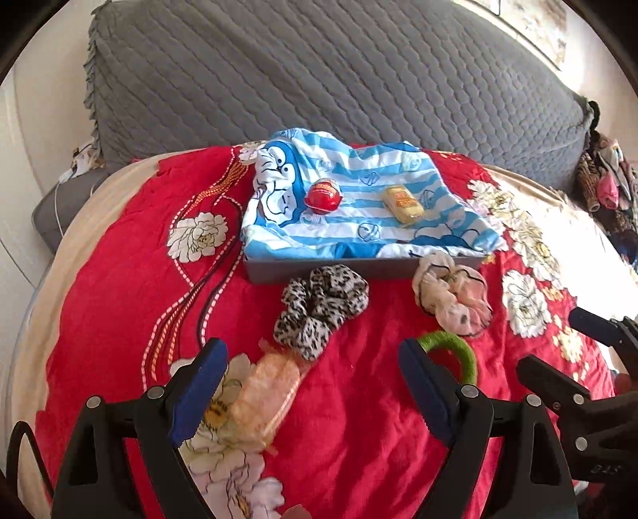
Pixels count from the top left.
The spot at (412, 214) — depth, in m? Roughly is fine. Looks like 0.32 meters.
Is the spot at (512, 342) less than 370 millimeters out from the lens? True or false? True
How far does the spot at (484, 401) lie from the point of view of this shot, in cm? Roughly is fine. Looks like 6 centimeters.
